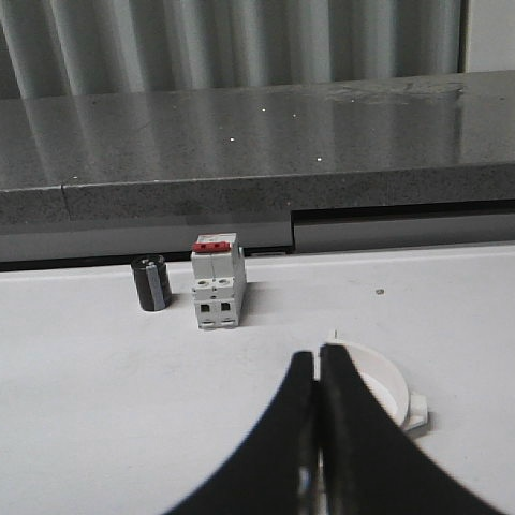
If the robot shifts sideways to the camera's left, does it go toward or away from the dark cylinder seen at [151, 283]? toward
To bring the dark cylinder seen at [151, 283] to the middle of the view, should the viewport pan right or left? left
